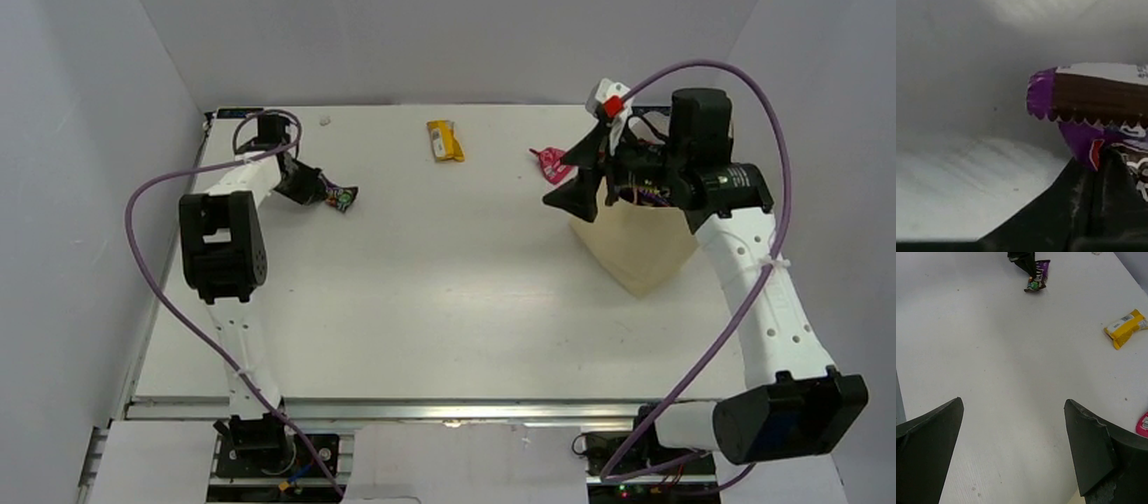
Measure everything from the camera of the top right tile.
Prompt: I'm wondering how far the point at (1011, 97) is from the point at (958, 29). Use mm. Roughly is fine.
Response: 24 mm

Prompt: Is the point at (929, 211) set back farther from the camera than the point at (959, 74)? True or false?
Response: true

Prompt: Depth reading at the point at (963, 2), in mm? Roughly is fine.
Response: 113 mm

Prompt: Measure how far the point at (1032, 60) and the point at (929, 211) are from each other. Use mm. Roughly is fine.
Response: 54 mm

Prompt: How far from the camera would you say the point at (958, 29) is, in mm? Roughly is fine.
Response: 117 mm

